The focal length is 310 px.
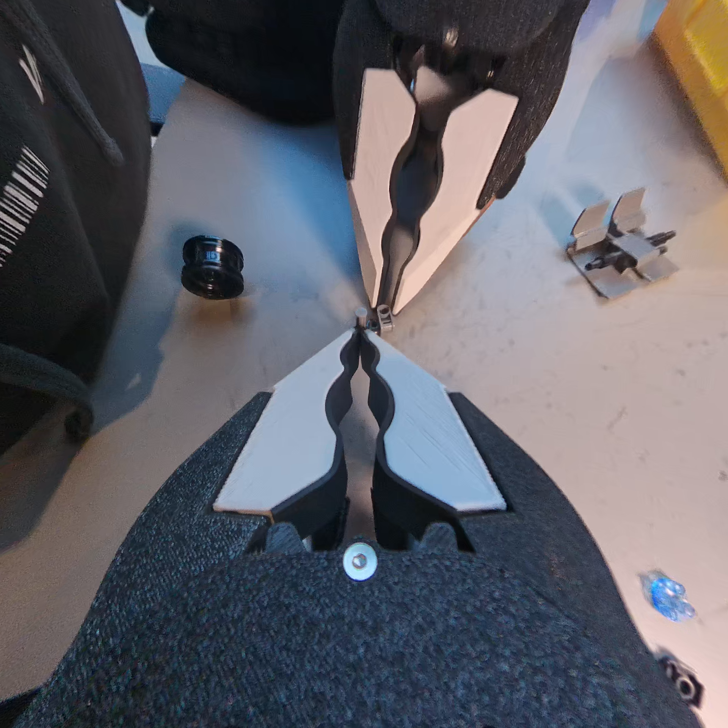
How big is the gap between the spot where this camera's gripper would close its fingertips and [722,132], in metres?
0.30

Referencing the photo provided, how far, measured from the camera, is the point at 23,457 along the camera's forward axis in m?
0.15

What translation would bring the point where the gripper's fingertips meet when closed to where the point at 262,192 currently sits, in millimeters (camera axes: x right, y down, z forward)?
(-69, -102, 53)

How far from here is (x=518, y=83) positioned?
120mm

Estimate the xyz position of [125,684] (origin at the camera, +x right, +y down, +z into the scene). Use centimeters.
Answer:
(-3.1, 4.1, 3.9)

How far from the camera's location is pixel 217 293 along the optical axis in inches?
6.82

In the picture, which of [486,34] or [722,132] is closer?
[486,34]

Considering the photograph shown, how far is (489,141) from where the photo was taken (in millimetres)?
128

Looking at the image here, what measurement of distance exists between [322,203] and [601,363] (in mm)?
197

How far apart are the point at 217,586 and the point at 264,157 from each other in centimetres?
25.1

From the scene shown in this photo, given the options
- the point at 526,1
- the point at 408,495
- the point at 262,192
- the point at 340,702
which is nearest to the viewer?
the point at 340,702

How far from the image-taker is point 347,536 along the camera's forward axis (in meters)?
0.14

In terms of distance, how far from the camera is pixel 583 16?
10.96 inches

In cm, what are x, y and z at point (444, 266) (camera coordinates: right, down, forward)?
(5.0, -6.1, 19.1)

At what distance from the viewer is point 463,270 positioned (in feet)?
0.62

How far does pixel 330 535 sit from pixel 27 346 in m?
0.16

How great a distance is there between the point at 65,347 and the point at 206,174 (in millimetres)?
140

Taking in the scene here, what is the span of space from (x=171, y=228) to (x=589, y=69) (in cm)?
35.5

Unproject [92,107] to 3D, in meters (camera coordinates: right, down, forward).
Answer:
(-0.140, -0.133, 0.158)

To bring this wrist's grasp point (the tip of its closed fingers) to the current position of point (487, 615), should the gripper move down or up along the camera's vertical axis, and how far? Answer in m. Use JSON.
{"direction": "down", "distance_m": 0.052}

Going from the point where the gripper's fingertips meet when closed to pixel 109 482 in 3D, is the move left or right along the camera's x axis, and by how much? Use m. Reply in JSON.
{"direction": "left", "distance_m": 0.123}

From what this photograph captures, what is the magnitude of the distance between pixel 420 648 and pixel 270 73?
0.31 m

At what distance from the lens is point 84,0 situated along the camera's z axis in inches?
5.98

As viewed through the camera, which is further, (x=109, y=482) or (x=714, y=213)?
(x=714, y=213)

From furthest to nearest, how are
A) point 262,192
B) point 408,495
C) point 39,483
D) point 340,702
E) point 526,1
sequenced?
point 262,192 → point 39,483 → point 526,1 → point 408,495 → point 340,702

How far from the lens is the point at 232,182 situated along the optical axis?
0.682ft

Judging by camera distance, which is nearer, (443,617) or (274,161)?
(443,617)
